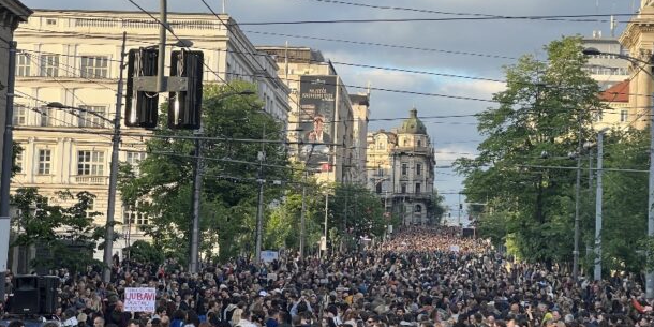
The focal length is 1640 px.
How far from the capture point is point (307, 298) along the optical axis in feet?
114

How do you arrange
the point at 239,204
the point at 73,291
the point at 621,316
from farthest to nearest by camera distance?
1. the point at 239,204
2. the point at 73,291
3. the point at 621,316

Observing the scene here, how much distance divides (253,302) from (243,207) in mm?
44819

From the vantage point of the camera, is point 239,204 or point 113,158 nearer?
point 113,158

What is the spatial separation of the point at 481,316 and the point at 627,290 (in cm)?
2233

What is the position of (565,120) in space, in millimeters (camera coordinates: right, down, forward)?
(11530, -2073, 79374)

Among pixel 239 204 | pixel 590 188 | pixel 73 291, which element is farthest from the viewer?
pixel 239 204

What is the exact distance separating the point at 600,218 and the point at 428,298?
19738mm

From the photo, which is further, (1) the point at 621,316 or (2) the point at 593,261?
(2) the point at 593,261

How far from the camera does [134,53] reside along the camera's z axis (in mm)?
18071

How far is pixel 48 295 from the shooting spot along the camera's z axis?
27539mm

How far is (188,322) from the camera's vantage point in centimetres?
2393

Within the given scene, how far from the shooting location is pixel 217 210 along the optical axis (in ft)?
228

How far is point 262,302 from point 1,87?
1917cm

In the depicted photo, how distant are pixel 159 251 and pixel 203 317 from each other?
30645mm

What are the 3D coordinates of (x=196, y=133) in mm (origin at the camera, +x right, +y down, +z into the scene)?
(-4688, -1080, 59086)

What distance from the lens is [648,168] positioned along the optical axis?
5604 cm

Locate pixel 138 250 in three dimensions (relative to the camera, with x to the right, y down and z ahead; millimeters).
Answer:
(-6828, 3151, 59604)

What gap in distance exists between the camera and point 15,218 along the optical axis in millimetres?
46252

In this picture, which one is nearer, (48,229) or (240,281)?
(48,229)

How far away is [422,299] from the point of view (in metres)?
38.2

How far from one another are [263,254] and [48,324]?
51.6 metres

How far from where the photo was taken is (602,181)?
195ft
